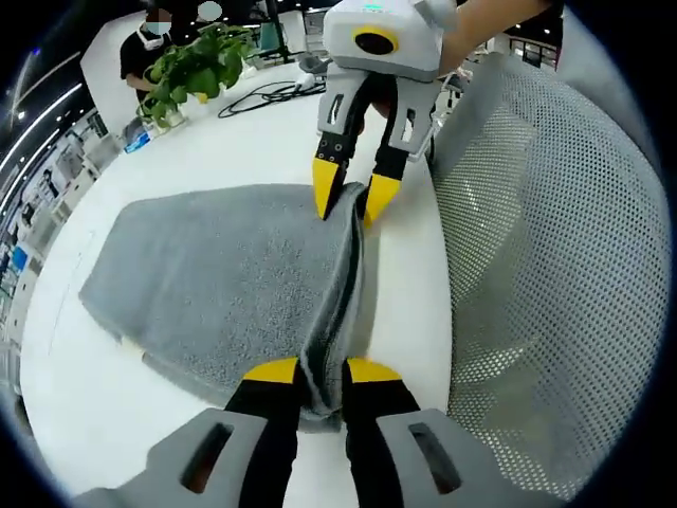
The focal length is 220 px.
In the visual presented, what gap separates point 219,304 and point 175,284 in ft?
0.182

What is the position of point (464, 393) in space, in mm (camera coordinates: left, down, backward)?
(-79, 81, -98)

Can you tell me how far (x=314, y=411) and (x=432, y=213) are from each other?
7.15 inches

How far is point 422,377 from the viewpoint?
116 millimetres

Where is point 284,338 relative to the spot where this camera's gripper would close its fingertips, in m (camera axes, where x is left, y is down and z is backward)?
(0.026, -0.002, -0.003)

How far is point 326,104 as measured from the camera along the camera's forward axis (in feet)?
0.484

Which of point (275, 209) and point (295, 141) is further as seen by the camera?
point (295, 141)

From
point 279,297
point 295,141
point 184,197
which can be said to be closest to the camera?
point 279,297

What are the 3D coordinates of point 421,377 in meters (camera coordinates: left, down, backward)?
(-0.055, 0.073, -0.116)

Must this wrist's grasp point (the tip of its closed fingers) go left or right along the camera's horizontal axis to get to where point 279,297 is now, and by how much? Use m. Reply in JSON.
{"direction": "left", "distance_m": 0.032}

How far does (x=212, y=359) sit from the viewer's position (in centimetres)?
12.0

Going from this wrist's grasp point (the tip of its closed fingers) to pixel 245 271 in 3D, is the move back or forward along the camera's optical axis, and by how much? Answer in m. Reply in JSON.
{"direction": "forward", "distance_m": 0.032}

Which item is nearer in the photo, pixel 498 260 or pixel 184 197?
pixel 498 260

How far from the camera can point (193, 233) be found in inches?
7.27

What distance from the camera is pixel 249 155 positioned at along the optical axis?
11.11 inches

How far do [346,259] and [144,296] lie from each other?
184 millimetres

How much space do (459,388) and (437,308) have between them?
0.191 ft

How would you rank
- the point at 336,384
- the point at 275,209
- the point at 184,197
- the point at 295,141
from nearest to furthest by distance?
the point at 336,384 < the point at 275,209 < the point at 184,197 < the point at 295,141

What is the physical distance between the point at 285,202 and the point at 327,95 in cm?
10.0

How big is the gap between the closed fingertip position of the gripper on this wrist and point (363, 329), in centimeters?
2.7

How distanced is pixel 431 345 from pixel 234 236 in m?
0.171

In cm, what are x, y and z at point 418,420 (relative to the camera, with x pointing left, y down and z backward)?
(-2.8, 5.2, -5.4)

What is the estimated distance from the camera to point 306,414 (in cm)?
9.8

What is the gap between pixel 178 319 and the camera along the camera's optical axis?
13.7 cm

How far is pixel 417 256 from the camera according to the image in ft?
0.541

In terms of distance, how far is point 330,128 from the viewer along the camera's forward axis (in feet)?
0.501

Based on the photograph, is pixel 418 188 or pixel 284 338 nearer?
pixel 284 338
